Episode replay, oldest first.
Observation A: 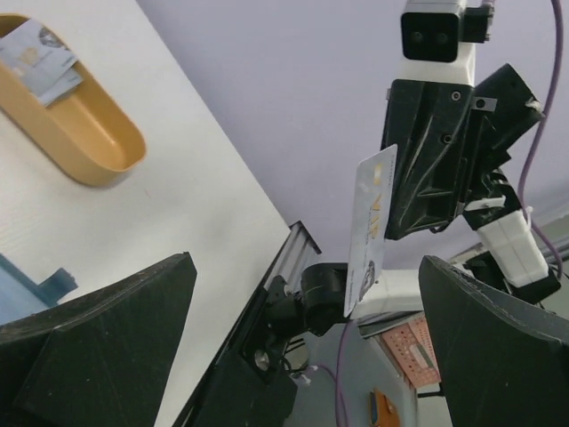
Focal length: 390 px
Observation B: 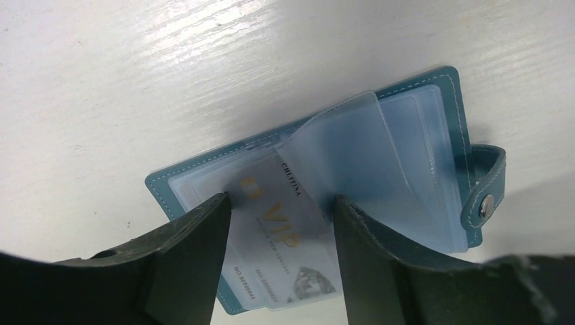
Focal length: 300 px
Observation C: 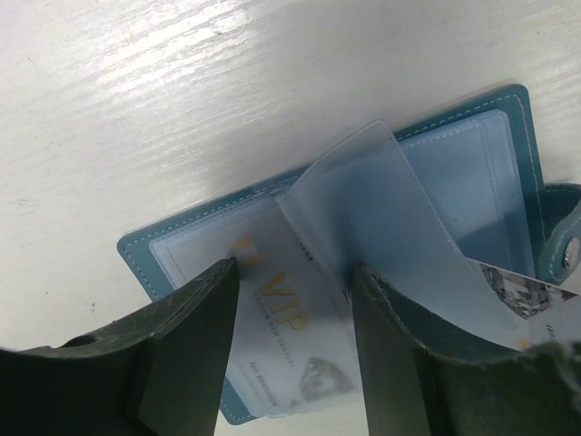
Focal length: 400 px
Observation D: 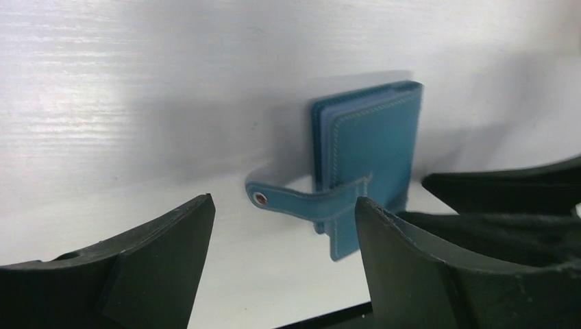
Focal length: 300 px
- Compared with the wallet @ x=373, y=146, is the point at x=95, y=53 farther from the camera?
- no
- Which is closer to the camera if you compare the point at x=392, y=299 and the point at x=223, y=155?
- the point at x=392, y=299
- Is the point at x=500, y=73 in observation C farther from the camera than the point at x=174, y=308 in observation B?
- yes
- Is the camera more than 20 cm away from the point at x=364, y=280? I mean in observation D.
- yes
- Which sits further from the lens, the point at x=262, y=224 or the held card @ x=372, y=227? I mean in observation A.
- the point at x=262, y=224
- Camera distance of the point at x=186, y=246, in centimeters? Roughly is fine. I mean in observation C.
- 15 cm
